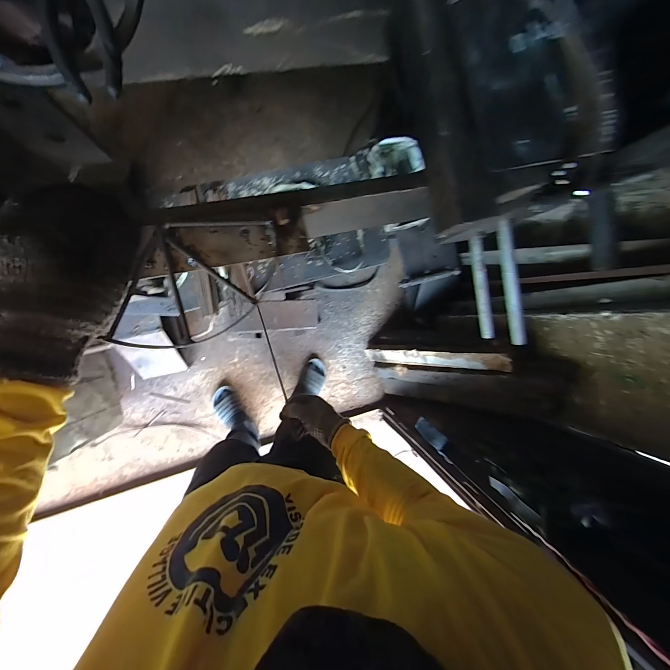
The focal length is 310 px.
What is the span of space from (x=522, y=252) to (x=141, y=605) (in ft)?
3.615

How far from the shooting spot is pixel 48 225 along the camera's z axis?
23.1 centimetres

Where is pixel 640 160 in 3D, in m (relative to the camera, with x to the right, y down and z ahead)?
(0.357, -0.203, 0.357)

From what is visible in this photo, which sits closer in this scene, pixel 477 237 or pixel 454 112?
pixel 454 112

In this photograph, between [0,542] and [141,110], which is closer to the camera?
[0,542]

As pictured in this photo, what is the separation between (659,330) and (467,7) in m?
0.607

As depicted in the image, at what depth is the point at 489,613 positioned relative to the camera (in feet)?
0.558

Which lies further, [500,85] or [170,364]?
[170,364]

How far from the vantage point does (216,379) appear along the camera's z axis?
49.14 inches

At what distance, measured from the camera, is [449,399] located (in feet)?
3.471

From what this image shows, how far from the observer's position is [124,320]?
0.931 meters

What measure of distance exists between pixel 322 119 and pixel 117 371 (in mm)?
1300

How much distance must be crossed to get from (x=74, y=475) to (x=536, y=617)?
156.9cm

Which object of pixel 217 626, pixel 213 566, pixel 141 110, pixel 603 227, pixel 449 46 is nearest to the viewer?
pixel 217 626

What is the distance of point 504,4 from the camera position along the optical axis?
289 millimetres

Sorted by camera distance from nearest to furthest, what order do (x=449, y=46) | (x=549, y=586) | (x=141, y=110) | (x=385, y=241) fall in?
(x=549, y=586)
(x=449, y=46)
(x=385, y=241)
(x=141, y=110)

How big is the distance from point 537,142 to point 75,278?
44.8 cm

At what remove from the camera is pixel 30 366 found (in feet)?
0.764

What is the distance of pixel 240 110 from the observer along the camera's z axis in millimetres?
1145

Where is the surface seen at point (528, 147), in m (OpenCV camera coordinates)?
(0.194, -0.188, 0.307)

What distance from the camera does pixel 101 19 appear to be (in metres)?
0.267

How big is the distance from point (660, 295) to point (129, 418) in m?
1.602

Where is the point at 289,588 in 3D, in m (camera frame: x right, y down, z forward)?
(-0.033, 0.183, 0.221)
